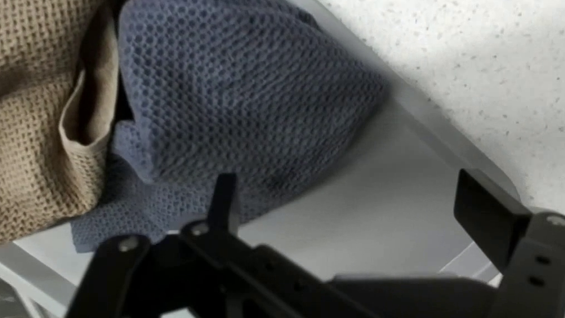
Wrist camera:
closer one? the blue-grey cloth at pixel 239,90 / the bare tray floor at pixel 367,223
Of the blue-grey cloth at pixel 239,90 and the bare tray floor at pixel 367,223, nearest the camera position is the blue-grey cloth.

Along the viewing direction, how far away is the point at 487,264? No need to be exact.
The camera sees the point at 487,264 at a depth of 12 inches.

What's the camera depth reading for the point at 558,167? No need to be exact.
In this image, the depth of the point at 558,167 is roughly 11 inches.

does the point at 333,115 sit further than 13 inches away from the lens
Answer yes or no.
No.

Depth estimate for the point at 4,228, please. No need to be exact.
The distance between the lens and the point at 4,228 is 10 inches.

